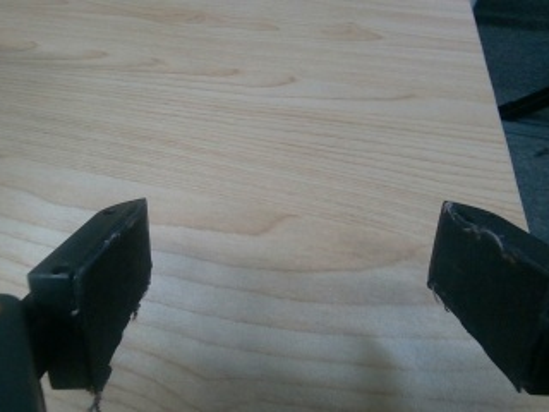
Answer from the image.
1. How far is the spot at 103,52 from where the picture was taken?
That's 22.4 centimetres.
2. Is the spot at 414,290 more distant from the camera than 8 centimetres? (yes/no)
yes
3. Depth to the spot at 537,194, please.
Somewhere near 117.0 centimetres.
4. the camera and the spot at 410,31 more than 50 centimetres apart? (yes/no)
no
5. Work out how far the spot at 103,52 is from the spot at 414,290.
Roughly 21.9 centimetres in a straight line.
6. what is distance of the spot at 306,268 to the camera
That's 13.5 centimetres.
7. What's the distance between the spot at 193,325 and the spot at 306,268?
About 4.4 centimetres.
